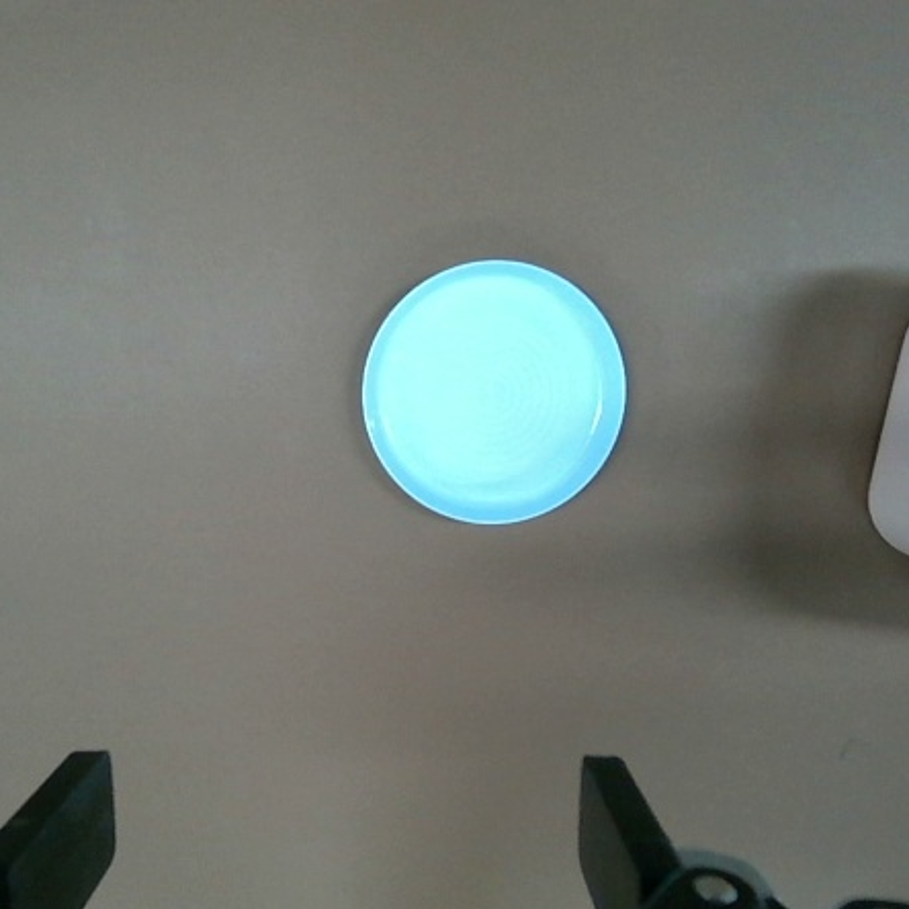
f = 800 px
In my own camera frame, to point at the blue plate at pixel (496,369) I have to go up.
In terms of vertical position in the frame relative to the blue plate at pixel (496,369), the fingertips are further down.
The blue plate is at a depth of 58 centimetres.
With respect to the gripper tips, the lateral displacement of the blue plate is 8 centimetres right.
